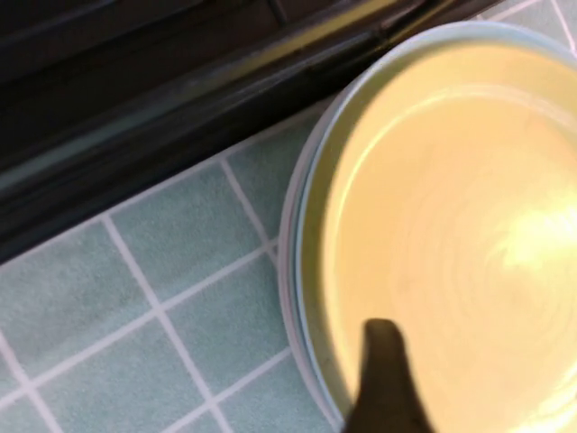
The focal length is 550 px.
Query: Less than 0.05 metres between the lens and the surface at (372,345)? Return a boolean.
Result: False
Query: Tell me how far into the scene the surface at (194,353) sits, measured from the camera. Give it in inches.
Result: Its depth is about 8.8 inches.
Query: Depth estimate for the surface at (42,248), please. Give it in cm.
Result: 20.7 centimetres.
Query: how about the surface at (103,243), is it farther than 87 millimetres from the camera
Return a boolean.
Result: True
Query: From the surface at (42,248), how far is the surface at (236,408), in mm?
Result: About 100 millimetres apart.
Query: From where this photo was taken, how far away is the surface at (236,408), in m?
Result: 0.229 metres, roughly.
